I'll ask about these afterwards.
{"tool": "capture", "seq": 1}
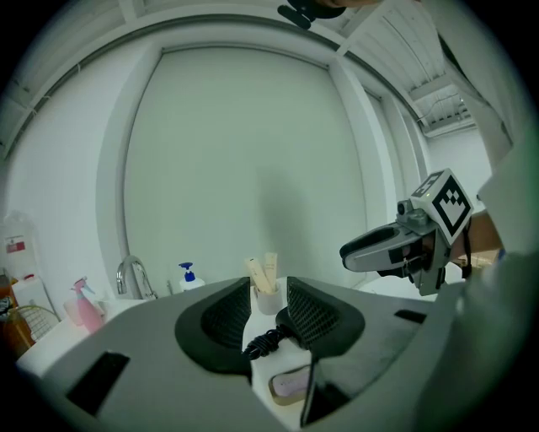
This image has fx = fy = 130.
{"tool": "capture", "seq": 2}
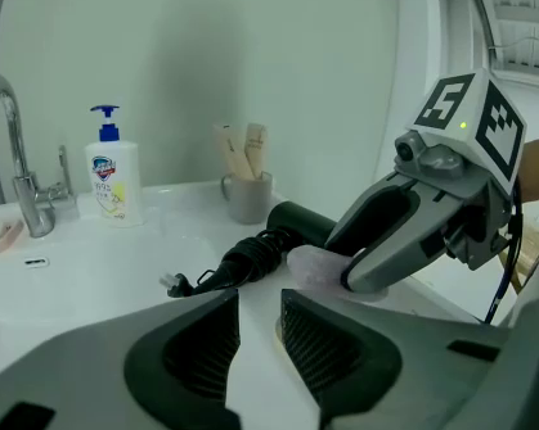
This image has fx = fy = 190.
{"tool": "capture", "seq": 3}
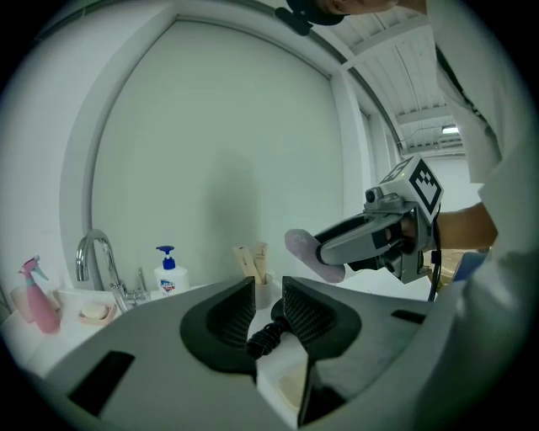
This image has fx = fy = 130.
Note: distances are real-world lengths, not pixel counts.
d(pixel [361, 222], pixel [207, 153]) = 0.587 m
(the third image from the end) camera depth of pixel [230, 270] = 0.589 m
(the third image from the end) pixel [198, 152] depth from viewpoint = 0.547 m
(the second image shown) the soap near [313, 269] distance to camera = 0.149 m
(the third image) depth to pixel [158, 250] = 0.410 m
